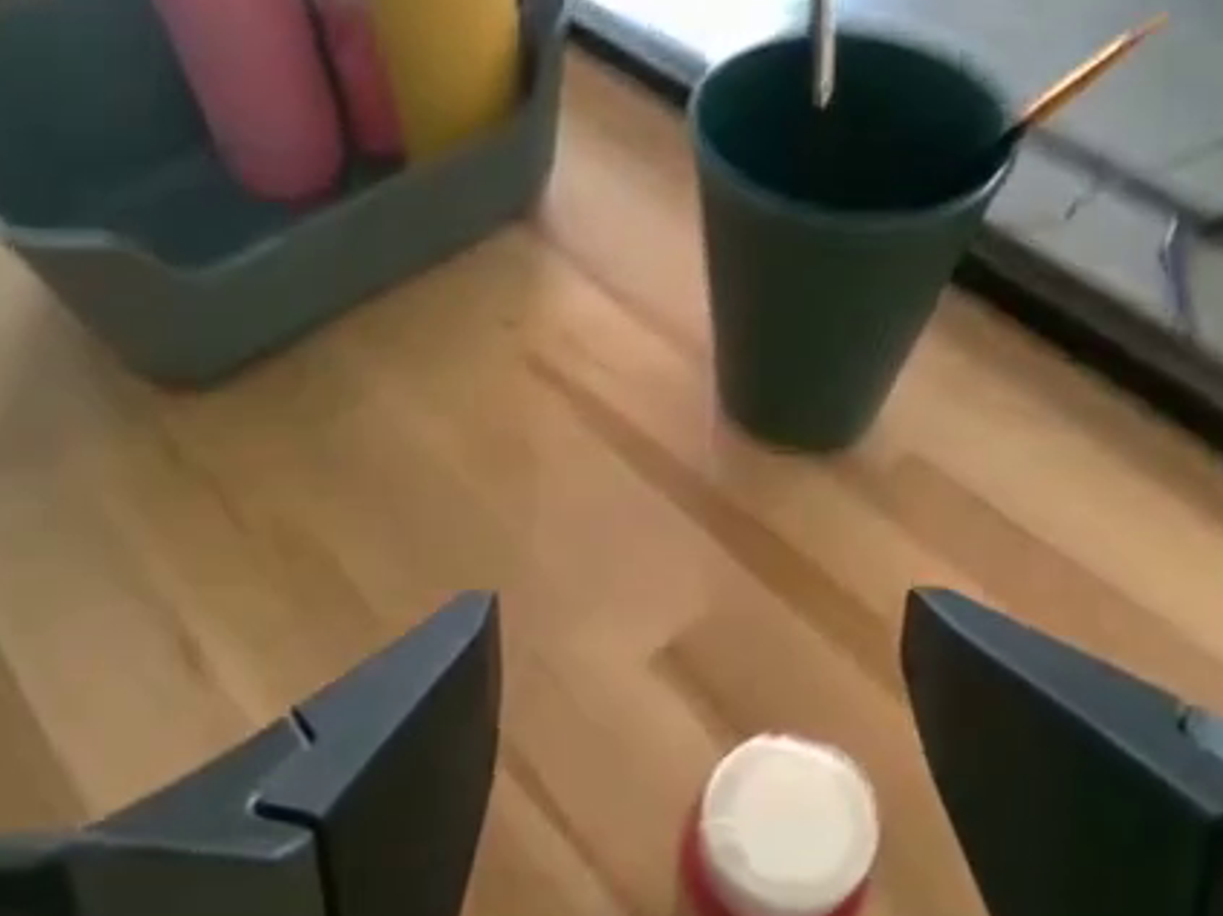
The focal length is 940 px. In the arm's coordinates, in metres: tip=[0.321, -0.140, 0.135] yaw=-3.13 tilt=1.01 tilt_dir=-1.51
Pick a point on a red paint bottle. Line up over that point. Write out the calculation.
Red paint bottle: at (782, 845)
Spot straight below the gripper: (718, 765)
Gap right in the image: about 0.009 m
Gap up in the image: about -0.012 m
Image right, in the arm's axes = (cos(yaw), sin(yaw)) = (cos(-3.13), sin(-3.13)) = (-1.000, -0.012)
Image up, in the arm's axes = (-sin(yaw), cos(yaw)) = (0.012, -1.000)
Move = gap right * image right + gap up * image up = 0.009 * (-1.000, -0.012) + (-0.012) * (0.012, -1.000) = (-0.009, 0.012) m
Target = tip + move = (0.321, -0.140) + (-0.009, 0.012) = (0.312, -0.128) m
Distance to move = sqrt((-0.009)^2 + 0.012^2) = 0.015 m
Lined up before moving (within 0.02 m)? 0.015 < 0.02, so yes
